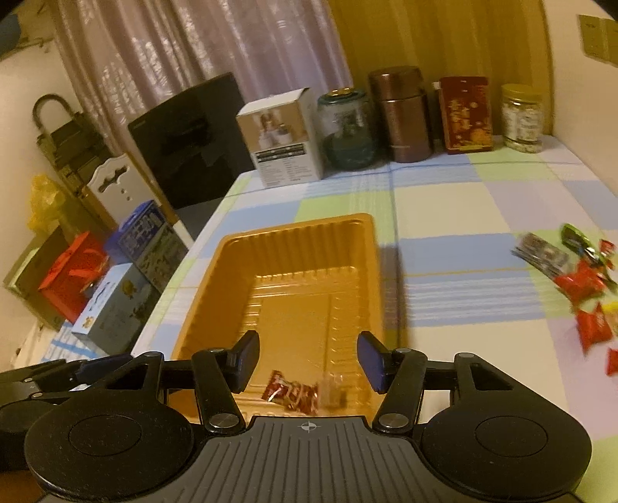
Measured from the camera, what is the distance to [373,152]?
1.811 feet

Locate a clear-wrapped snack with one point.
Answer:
[332, 390]

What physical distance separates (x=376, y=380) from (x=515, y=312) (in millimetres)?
254

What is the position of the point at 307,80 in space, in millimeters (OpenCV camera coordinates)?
(8, -951, 1238)

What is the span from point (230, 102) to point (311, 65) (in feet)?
2.070

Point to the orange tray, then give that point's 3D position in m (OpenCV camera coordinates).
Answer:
[204, 288], at (-0.124, 0.023, 0.337)

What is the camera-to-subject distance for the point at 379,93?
1.564 ft

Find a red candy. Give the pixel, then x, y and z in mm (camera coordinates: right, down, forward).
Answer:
[291, 389], at (-14, 119, 270)

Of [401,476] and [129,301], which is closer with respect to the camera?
[401,476]

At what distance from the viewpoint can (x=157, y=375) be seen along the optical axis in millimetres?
74

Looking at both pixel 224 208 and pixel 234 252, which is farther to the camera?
pixel 224 208

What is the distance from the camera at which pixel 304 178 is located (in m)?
0.591

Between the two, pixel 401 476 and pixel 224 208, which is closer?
pixel 401 476

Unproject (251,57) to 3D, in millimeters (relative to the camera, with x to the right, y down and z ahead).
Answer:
(-281, -1087, 1175)

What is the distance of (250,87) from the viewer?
4.287 ft

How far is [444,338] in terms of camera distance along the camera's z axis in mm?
268

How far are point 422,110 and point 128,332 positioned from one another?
3.054 feet

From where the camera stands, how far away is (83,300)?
2.882 feet

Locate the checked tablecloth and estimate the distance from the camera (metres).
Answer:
(463, 201), 0.409 metres

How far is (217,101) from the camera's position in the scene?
0.749 m

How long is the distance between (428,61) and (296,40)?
3.161ft
